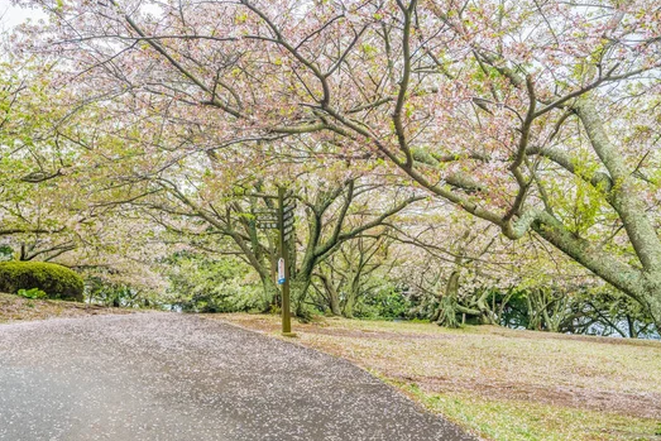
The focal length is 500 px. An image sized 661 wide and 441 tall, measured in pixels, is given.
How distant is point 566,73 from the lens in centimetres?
669

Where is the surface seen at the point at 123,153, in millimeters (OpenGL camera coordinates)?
(-4917, 1587, -12180)

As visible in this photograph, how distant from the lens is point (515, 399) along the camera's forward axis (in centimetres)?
772

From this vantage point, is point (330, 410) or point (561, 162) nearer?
point (330, 410)

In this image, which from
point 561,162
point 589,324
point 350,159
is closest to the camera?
point 561,162

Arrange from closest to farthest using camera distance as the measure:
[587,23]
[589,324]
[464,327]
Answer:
[587,23], [464,327], [589,324]

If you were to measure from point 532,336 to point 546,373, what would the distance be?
10.4 meters

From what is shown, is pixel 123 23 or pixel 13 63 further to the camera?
pixel 13 63

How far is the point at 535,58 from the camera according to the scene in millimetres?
6034

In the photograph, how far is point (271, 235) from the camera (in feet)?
58.3

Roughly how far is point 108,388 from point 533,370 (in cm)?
931

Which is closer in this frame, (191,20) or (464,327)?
(191,20)

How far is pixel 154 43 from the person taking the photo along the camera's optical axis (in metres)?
5.98

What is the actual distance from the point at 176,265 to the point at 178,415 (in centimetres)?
2353

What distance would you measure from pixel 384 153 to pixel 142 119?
4.76 m

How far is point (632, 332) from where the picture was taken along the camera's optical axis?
104 feet

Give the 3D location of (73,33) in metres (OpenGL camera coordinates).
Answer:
(-3.34, 2.44, -6.74)

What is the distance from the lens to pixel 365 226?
14.2 metres

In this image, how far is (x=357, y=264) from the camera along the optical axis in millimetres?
25331

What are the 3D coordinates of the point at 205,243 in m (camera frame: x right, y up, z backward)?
(-5.58, -1.02, -22.70)

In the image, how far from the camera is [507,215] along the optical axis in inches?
253

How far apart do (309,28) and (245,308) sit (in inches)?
751

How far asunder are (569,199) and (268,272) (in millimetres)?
12262
